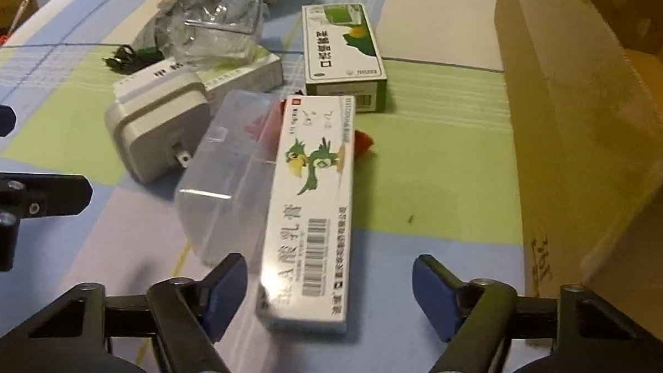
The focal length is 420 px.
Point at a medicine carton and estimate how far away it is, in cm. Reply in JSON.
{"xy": [344, 55], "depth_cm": 29.4}
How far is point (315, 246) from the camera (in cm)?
18.3
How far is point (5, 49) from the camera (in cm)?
41.5
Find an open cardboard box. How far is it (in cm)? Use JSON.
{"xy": [623, 113], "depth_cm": 10.9}
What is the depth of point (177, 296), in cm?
8.7
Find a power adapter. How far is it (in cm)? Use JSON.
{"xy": [159, 127], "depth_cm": 21.8}
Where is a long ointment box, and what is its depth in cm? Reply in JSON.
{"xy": [311, 207], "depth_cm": 19.3}
